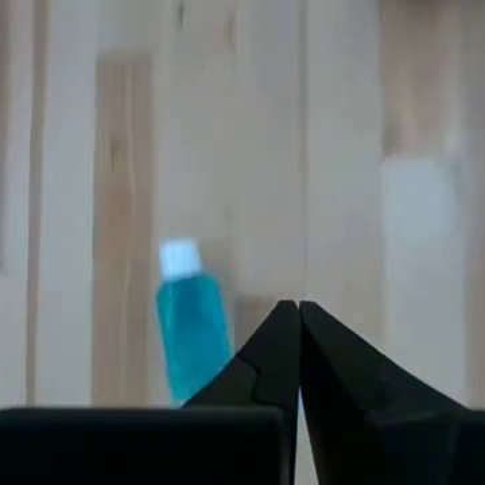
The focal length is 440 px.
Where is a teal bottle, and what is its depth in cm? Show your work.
Location: (191, 315)
Endpoints: (160, 324), (224, 314)
Apparent span = √((224 - 160)² + (324 - 314)²) = 65 px
Real span ≈ 3.7 cm
Distance = focal length × real span / apparent span = 440 × 3.7 / 65 = 25.0 cm
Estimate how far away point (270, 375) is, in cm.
6.7
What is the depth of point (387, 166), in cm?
25.1
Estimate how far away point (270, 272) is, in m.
0.26
